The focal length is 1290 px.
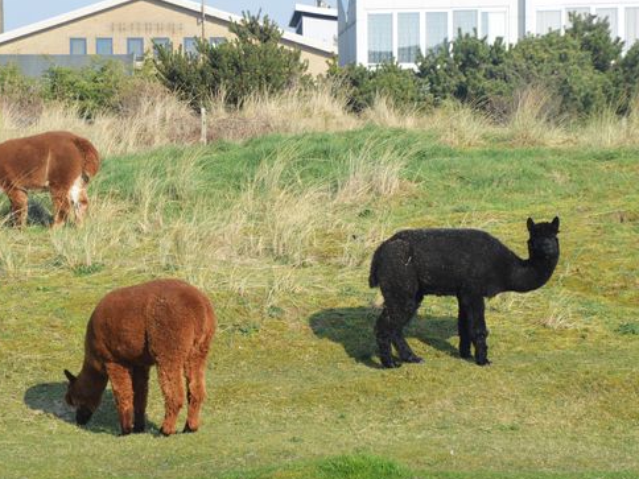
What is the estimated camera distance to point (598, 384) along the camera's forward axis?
35.2ft

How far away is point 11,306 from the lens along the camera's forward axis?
42.0 feet

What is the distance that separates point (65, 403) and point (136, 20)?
5374cm

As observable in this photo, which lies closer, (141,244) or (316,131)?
(141,244)

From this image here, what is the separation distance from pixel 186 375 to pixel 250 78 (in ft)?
63.2

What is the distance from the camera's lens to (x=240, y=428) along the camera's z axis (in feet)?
32.2

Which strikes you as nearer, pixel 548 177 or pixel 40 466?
pixel 40 466

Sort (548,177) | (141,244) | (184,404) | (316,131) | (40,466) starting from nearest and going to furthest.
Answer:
(40,466), (184,404), (141,244), (548,177), (316,131)

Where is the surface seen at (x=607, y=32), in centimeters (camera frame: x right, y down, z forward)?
(905, -651, 4048)

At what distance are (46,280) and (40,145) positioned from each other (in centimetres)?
282

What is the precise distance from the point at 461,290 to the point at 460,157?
8.99 meters

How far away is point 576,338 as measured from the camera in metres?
12.3

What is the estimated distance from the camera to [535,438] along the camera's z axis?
9.56 m

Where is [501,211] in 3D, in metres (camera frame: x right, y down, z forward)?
(2.40, -0.37, 17.08)

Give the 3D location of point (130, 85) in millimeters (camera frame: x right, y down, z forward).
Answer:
(-4393, -3582, 29713)

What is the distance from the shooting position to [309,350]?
12068 mm

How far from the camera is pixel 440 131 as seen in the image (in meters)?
22.7

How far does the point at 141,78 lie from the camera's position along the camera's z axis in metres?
31.5

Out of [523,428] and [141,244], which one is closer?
[523,428]

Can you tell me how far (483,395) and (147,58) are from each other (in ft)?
90.1

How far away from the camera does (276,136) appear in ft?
70.5

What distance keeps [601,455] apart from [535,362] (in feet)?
8.13

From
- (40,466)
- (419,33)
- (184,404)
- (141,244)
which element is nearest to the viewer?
(40,466)
